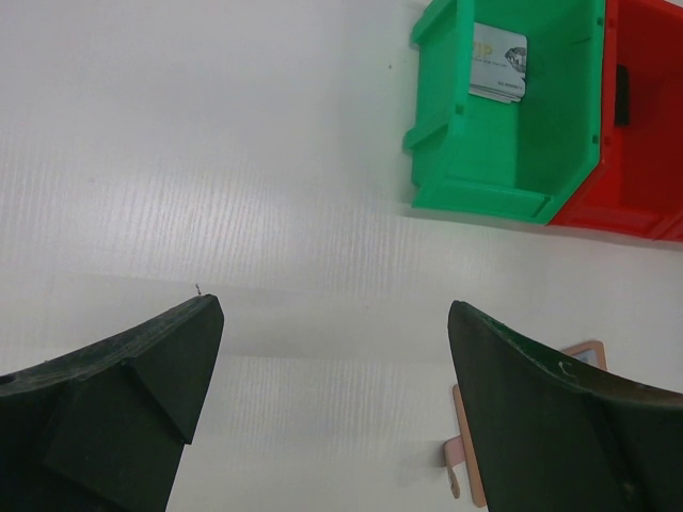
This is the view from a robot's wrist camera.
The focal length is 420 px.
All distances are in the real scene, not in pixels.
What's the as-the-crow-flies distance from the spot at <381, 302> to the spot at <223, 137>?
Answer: ~170 mm.
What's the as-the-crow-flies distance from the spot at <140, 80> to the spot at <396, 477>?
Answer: ~348 mm.
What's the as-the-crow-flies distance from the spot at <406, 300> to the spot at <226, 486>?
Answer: ~188 mm.
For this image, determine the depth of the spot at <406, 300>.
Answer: ~334 mm.
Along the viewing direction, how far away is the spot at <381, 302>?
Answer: ~328 mm.
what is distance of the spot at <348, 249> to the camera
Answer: ~321 mm.
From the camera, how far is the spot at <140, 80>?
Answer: ~283 mm.
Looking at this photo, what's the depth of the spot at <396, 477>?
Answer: ~327 mm.
